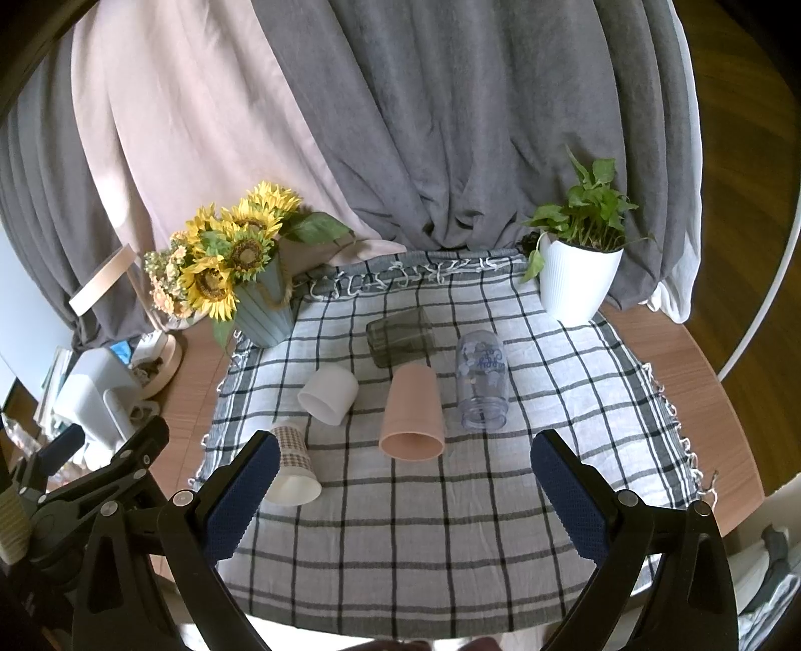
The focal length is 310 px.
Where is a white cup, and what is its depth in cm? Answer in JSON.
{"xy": [329, 392], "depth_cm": 37.8}
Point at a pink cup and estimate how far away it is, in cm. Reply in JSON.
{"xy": [413, 428], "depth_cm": 31.5}
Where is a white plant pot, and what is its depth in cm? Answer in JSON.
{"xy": [576, 276], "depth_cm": 39.9}
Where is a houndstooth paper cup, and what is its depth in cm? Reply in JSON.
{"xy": [296, 484], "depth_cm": 31.5}
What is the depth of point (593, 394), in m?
0.376
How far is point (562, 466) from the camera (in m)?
0.081
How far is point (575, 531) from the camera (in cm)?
6.8
